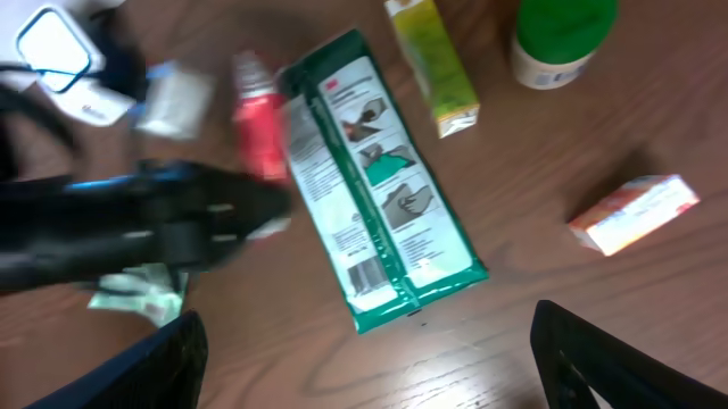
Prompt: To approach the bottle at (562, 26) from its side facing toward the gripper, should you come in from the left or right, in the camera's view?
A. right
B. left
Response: B

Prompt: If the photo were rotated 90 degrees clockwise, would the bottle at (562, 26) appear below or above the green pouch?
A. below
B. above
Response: A

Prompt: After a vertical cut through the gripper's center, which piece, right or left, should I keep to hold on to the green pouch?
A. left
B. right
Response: B

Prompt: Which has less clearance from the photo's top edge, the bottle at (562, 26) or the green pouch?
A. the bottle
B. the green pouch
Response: A

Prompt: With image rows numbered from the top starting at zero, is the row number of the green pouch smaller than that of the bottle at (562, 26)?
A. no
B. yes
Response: A

